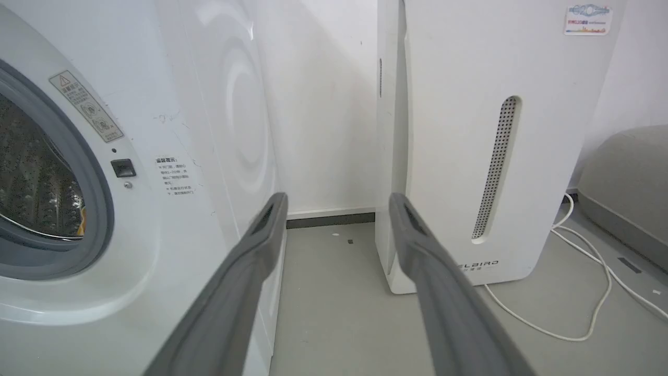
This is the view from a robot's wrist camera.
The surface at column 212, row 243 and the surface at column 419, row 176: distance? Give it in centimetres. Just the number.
36.6

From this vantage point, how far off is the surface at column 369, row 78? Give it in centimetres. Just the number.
74.0

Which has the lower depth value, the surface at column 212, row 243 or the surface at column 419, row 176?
surface at column 212, row 243

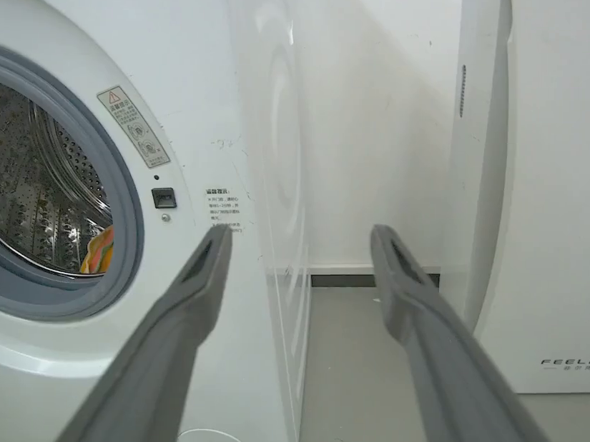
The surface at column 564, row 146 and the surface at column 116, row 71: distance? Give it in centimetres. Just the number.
49.9

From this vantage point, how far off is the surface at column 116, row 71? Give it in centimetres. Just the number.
30.9

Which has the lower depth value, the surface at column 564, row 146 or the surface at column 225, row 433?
surface at column 564, row 146

